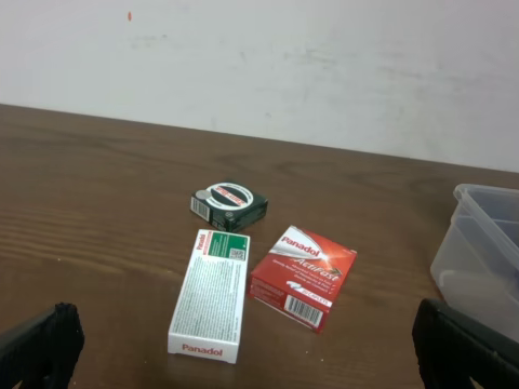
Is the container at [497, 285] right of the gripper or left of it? Right
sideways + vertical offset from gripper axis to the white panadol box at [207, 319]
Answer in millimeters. 23 mm left, 122 mm down
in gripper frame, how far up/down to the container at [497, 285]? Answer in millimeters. 106 mm down
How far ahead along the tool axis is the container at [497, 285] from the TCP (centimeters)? 13.7 cm
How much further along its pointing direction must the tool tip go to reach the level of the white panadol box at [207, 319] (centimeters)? 12.0 cm
